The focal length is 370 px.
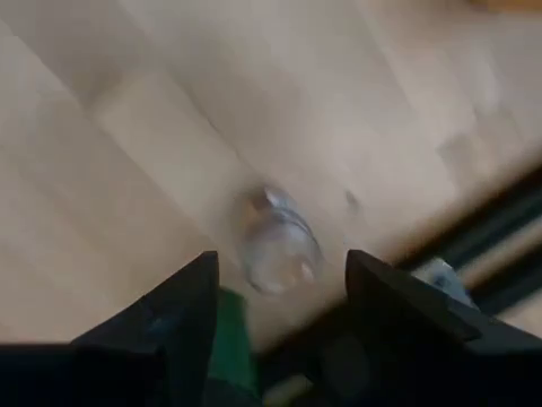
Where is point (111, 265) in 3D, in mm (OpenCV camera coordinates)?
(-100, 39, 224)

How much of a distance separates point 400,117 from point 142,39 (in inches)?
5.93

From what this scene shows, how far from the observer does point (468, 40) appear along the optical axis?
20.9cm

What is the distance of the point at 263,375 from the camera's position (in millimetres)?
253

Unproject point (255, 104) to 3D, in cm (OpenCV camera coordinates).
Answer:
(-0.9, -5.6, 20.6)

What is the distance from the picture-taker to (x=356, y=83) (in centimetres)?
20.9

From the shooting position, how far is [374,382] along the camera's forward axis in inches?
7.89

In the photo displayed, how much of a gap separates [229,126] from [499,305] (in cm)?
21.8

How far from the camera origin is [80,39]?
18.5 cm

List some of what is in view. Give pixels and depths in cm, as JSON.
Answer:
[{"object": "small jar", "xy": [276, 240], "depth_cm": 18.4}]

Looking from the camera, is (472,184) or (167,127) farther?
(472,184)

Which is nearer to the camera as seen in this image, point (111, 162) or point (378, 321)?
point (378, 321)

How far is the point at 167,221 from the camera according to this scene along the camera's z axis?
8.60 inches

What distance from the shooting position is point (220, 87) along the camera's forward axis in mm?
201

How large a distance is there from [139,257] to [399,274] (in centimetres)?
17.8

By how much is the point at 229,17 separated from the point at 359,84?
8.0 cm

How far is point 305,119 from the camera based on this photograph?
0.212 m

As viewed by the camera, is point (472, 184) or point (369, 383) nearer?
point (369, 383)
